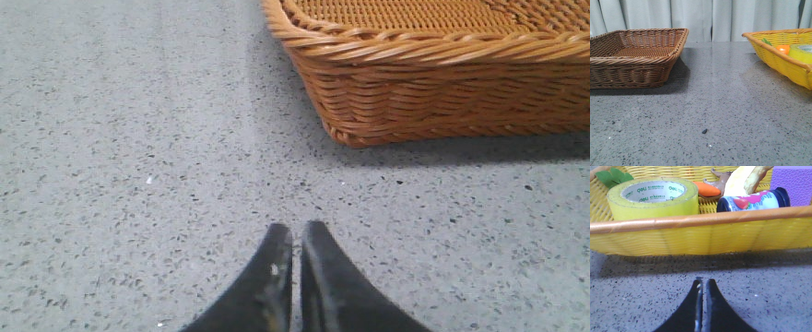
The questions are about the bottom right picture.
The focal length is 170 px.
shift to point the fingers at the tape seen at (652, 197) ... left by 7.4cm / up by 4.7cm
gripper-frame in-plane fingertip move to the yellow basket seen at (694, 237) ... left by 0.7cm / up by 2.5cm
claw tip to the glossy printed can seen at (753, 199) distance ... 13.2cm
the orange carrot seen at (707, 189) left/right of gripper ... right
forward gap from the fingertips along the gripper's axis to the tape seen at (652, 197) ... 17.3cm
